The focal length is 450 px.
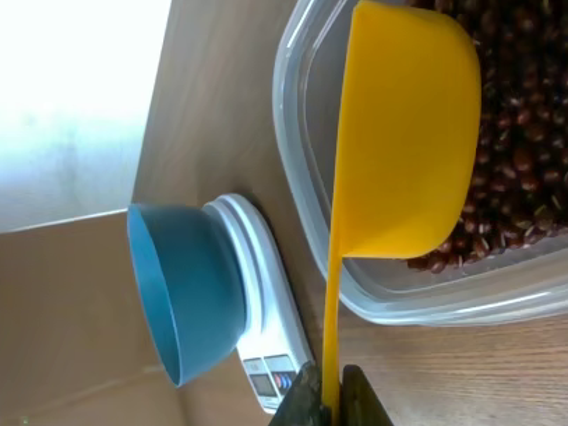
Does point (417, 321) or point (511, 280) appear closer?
point (511, 280)

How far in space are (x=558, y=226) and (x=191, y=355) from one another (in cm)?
31.0

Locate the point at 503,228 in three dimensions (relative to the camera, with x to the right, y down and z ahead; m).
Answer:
(0.066, 0.005, 0.129)

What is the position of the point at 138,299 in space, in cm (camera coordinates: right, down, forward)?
(-36.0, 21.8, 118.3)

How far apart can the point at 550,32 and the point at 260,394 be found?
1.493ft

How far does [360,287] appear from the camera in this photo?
166 millimetres

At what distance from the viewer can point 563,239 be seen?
113mm

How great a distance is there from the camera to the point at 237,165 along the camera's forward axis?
1.516 ft

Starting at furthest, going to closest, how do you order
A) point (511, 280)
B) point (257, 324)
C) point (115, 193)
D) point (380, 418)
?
1. point (115, 193)
2. point (257, 324)
3. point (511, 280)
4. point (380, 418)

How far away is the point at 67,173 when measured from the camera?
93.5 centimetres

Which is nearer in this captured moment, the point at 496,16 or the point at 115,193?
the point at 496,16

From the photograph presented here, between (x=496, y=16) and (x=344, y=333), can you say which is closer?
(x=496, y=16)

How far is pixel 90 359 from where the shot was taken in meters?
1.116

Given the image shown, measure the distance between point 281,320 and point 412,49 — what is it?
30.3 centimetres

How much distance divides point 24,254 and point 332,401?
1.219 metres

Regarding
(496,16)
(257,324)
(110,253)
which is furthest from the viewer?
(110,253)

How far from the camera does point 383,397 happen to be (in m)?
0.299

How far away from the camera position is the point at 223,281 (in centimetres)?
37.7

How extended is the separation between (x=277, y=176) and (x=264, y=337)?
0.486ft

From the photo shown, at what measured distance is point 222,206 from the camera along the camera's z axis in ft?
1.392

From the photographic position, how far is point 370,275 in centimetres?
16.9

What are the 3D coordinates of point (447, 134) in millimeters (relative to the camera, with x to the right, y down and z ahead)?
(40, -19, 107)

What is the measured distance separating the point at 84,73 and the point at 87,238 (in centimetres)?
63.1
